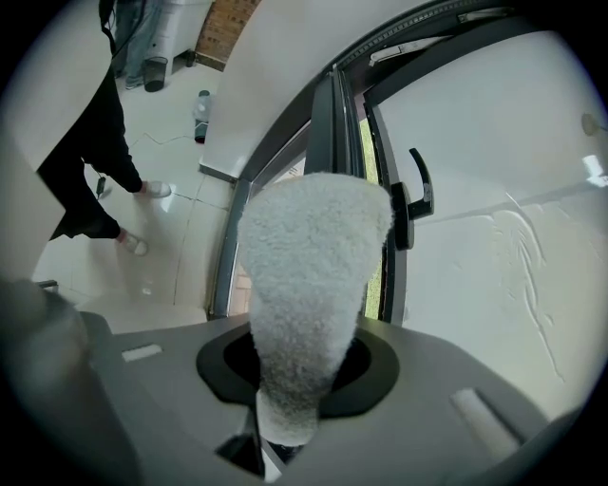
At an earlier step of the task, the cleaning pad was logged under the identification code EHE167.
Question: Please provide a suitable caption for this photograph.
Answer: A fuzzy, light grey pad is held in front of a dark-framed window or door with a black handle.

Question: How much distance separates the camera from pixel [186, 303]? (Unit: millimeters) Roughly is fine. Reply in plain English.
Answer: 686 millimeters.

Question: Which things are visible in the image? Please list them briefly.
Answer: Fuzzy grey pad, gripper, dark frame, black handle, person's legs, tiled floor

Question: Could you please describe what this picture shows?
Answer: A wide-angle view shows a gripper with a fuzzy grey pad near a dark-framed panel with a black handle, while a person in dark trousers stands on a pale tiled floor to the left.

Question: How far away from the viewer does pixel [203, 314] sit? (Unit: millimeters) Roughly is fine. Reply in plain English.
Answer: I'd estimate 739 millimeters.

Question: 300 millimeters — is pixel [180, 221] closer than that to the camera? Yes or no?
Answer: no

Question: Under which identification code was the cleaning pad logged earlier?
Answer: The cleaning pad was logged under the code EHE167.

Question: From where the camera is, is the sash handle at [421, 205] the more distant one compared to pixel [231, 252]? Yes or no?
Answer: no

